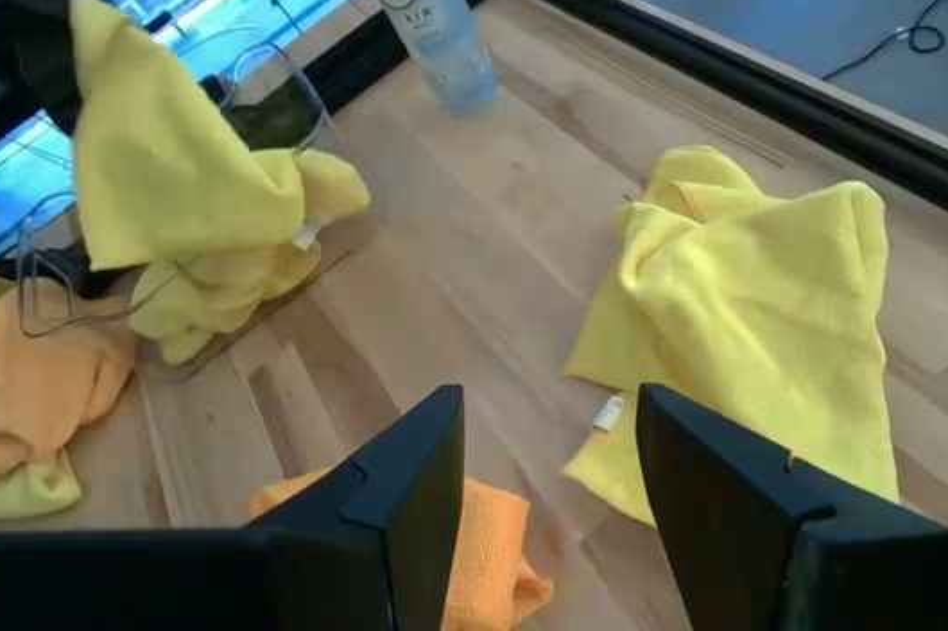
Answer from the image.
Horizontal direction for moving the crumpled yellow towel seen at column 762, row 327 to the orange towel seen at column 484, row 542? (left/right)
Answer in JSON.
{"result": "left"}

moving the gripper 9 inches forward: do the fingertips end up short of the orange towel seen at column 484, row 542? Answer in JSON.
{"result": false}

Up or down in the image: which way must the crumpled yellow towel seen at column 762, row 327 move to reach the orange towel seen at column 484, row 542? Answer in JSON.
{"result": "down"}

